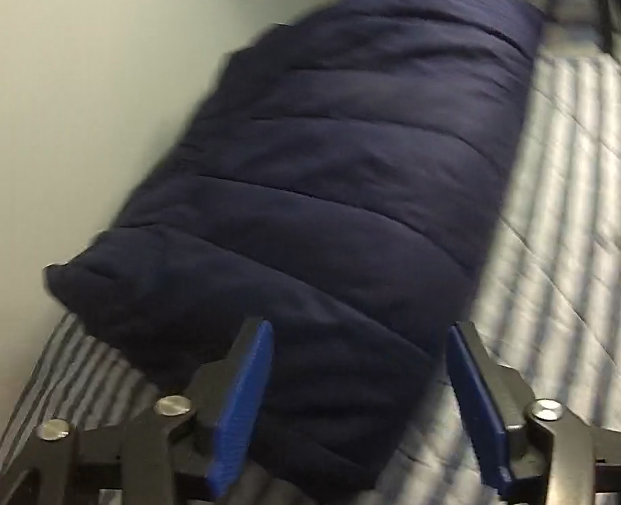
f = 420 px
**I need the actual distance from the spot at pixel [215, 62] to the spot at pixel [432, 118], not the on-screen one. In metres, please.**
0.375

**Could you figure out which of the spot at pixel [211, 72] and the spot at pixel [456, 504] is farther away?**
spot at pixel [211, 72]

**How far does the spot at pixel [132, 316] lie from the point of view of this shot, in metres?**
0.224

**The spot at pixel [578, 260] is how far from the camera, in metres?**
0.214

